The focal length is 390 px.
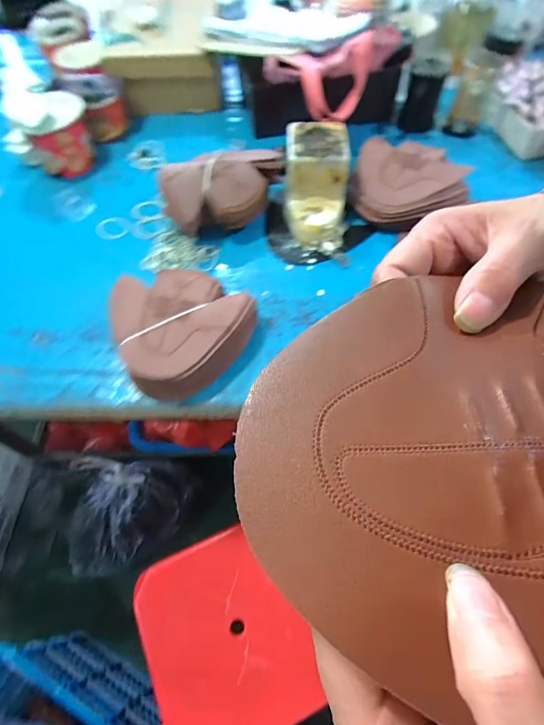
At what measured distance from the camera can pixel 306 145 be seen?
642 millimetres

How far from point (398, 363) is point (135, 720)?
1.026m

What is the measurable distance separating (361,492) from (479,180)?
0.778 meters

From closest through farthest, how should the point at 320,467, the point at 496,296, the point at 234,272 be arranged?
the point at 320,467 < the point at 496,296 < the point at 234,272

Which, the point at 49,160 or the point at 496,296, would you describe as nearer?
the point at 496,296

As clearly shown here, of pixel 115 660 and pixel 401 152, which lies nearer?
pixel 401 152

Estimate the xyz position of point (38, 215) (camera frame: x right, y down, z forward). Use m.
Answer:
(-0.456, -0.288, 0.759)

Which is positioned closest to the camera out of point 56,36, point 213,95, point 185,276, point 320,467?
point 320,467

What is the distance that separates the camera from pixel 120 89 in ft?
2.793

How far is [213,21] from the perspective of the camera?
87.0 centimetres

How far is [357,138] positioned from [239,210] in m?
0.389

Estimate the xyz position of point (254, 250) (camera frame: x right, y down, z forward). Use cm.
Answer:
(-3.1, -19.8, 69.0)

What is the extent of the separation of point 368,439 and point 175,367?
410 millimetres

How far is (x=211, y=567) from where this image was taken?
2.321ft

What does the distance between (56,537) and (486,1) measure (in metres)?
1.894

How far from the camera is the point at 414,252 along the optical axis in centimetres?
18.8

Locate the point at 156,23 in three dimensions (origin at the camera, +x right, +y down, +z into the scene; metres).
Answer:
(-0.274, -0.804, 0.920)

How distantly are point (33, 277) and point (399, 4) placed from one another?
4.349 feet

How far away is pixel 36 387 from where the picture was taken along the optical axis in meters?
0.570

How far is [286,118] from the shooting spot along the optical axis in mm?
911

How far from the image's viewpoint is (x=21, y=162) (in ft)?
2.780

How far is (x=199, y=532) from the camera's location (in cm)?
116.4

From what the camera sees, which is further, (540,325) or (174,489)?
(174,489)
